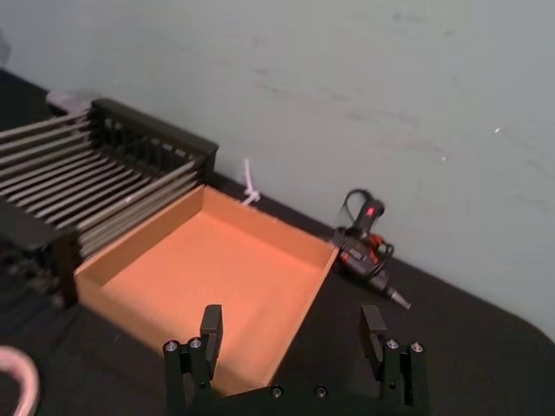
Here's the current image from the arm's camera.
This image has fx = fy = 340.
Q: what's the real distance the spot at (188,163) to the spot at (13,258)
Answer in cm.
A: Roughly 20.2 centimetres
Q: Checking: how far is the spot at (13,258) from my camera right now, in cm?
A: Roughly 32.5 centimetres
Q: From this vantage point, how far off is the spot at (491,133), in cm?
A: Roughly 37.3 centimetres
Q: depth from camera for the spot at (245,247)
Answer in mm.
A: Roughly 436 millimetres
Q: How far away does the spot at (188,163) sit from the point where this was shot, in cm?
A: Roughly 41.9 centimetres
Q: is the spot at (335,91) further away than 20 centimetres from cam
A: Yep
